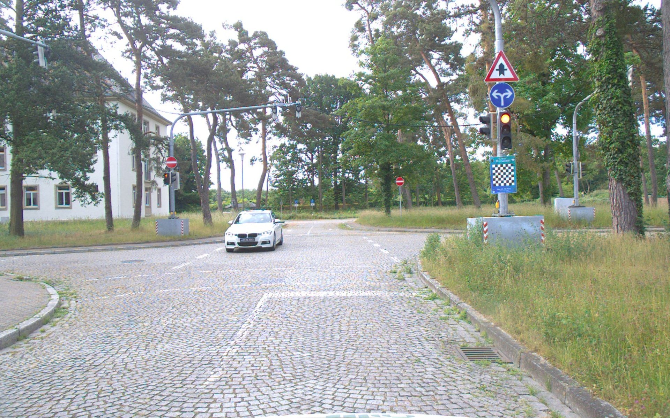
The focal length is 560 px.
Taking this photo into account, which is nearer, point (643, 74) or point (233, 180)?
point (643, 74)

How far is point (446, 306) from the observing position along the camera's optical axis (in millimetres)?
8895

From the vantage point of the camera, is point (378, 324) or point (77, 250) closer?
point (378, 324)

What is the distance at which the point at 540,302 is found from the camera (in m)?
7.07

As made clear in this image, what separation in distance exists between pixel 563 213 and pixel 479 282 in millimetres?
24408

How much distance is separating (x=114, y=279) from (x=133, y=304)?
4.59 m

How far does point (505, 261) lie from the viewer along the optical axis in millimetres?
9498

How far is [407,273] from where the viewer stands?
13072 mm

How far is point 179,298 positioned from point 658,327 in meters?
7.68

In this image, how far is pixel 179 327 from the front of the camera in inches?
297

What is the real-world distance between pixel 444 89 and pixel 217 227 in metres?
19.7

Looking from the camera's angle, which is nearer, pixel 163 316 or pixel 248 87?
pixel 163 316

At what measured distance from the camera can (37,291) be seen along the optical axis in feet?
39.7

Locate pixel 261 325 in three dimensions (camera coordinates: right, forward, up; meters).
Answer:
(-1.05, 7.49, -1.53)

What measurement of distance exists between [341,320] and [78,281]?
372 inches

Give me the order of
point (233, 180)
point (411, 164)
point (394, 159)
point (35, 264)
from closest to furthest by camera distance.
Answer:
point (35, 264) → point (394, 159) → point (411, 164) → point (233, 180)

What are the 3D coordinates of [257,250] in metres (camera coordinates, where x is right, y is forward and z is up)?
(-3.17, 21.37, -1.63)

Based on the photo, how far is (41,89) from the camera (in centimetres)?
2718

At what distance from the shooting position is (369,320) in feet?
25.4

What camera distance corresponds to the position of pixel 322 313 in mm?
8250

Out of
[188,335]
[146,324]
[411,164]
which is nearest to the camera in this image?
[188,335]

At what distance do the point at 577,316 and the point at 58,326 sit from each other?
23.8 ft

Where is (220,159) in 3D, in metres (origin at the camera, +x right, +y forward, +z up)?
(-10.86, 50.91, 4.03)
